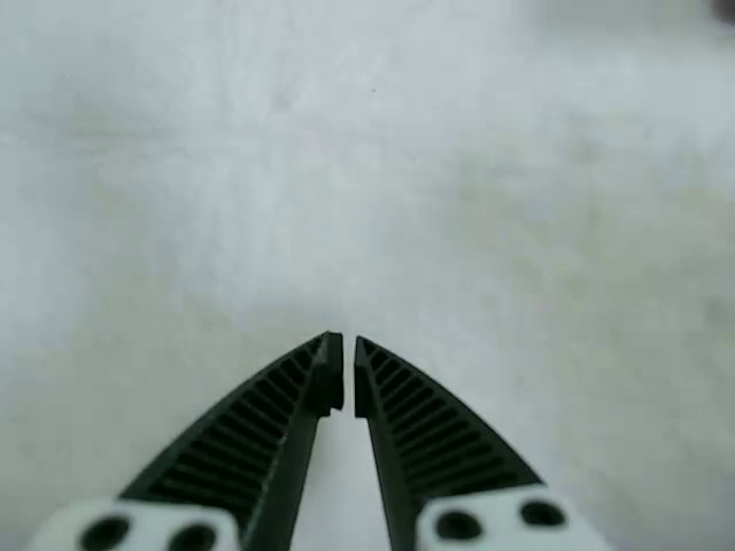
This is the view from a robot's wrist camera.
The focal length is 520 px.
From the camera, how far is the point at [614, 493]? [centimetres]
Somewhere near 14.2 centimetres.

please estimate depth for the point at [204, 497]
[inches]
I'd estimate 3.2 inches.

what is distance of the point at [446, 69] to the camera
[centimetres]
Roughly 17.4 centimetres.

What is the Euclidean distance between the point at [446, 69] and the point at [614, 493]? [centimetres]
approx 13.9 centimetres

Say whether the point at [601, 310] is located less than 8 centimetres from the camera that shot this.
No

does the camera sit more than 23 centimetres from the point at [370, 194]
No

